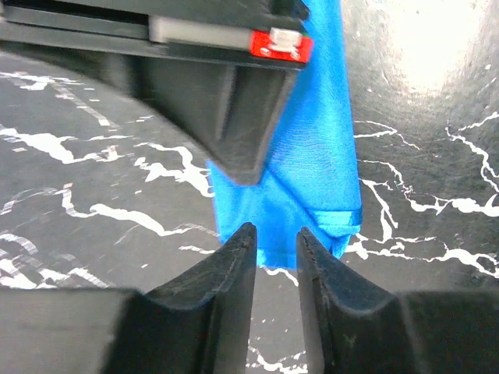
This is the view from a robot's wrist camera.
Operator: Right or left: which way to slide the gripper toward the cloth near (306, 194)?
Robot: right
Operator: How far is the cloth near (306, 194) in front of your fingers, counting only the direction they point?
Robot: 3.5 cm
